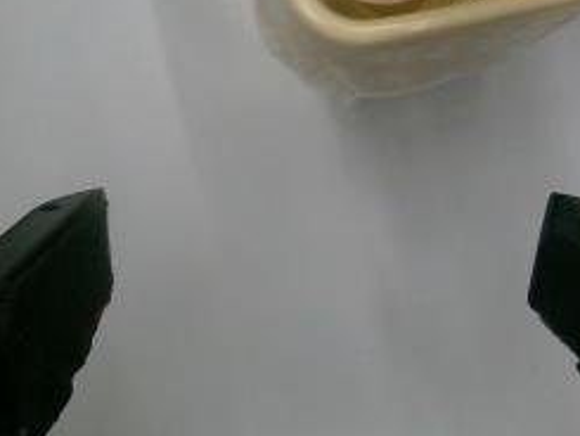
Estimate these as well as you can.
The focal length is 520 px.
The z-distance from the camera to the spot at pixel (434, 67) is 0.234 metres.
From where the picture was taken, the spot at pixel (505, 273) is about 0.339 metres away.
Along the camera's viewing axis, the spot at pixel (498, 420) is 0.350 metres out.
The range from the camera to the spot at pixel (323, 216) is 0.326 metres.
Seen from the camera, the spot at pixel (157, 152) lies further off than the spot at pixel (562, 273) by about 0.224 metres.
Measured from the camera, the spot at pixel (477, 394) is 0.347 metres away.
